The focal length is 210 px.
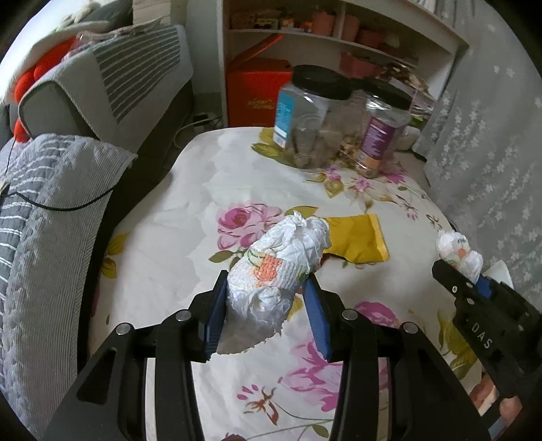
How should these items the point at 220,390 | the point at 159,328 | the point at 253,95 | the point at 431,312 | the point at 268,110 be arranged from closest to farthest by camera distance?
the point at 159,328 < the point at 220,390 < the point at 431,312 < the point at 253,95 < the point at 268,110

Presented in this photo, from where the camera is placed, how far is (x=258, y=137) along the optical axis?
1.224ft

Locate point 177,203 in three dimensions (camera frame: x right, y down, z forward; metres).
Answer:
(-0.137, -0.032, 0.297)

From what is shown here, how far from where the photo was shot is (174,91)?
2.027 ft

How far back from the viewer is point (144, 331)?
0.068 m

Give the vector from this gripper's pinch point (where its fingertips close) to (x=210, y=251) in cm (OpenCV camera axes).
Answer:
(-7.1, -0.1, 12.2)

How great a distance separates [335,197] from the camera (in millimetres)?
304

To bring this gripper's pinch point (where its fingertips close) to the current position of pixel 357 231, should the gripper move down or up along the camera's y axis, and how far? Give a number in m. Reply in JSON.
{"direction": "up", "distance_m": 0.025}

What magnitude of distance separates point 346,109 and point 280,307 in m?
0.284

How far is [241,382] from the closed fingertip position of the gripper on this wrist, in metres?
0.138

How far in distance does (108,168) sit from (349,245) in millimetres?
369

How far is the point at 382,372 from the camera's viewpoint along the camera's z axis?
172 mm

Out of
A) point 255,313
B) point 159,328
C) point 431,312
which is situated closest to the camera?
point 159,328

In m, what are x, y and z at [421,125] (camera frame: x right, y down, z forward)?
(0.729, -0.465, 0.702)

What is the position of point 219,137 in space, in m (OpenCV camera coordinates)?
(-0.096, -0.172, 0.381)

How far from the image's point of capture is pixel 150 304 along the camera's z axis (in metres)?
0.209

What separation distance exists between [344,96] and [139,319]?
0.386m

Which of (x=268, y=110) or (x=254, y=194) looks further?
(x=268, y=110)

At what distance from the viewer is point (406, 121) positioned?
0.260 metres

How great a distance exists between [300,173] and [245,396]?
1.051 ft

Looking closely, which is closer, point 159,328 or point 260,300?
point 159,328

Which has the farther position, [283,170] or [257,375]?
[283,170]

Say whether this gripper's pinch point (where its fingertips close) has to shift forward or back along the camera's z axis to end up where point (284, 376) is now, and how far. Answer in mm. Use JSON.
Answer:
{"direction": "forward", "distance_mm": 45}

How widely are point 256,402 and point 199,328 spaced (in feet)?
0.554

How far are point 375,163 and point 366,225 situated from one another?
0.124 meters

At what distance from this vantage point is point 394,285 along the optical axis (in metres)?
0.235

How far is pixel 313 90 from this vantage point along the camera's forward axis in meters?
0.225
